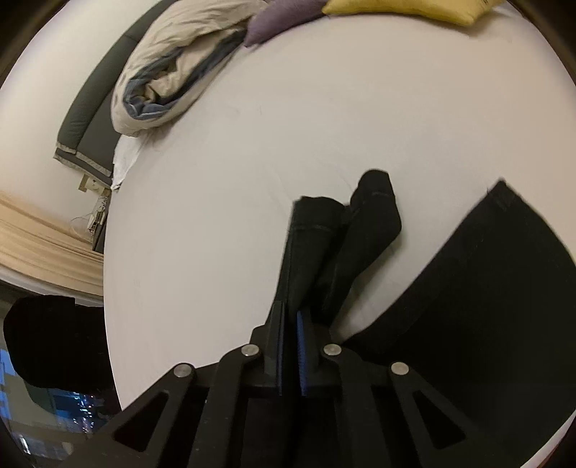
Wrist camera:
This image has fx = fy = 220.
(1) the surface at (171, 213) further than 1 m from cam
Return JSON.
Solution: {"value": false}
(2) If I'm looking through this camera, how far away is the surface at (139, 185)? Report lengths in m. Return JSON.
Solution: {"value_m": 0.708}
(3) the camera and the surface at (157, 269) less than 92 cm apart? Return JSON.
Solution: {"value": true}
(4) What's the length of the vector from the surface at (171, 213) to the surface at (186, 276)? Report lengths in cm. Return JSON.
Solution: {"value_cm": 18.5}
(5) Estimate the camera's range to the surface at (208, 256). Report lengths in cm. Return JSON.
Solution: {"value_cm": 33.6}
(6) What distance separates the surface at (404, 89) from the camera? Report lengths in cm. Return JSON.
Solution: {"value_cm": 22.1}
